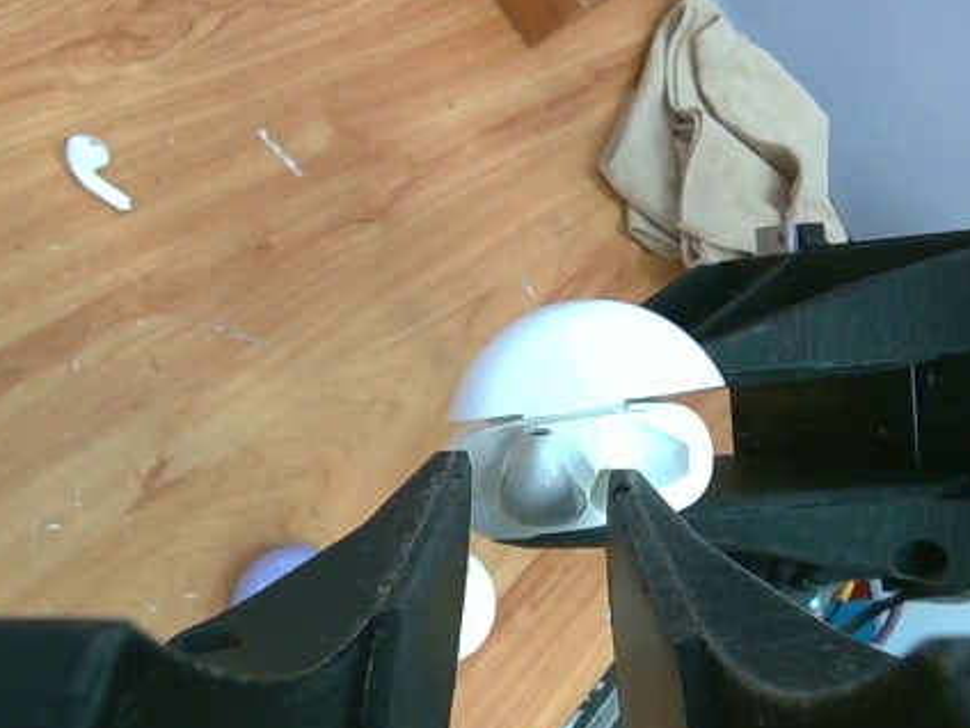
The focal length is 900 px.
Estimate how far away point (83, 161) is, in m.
0.34
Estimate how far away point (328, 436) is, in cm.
38.4
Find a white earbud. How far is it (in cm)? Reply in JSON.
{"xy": [88, 154], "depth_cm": 34.7}
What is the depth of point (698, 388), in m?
0.15
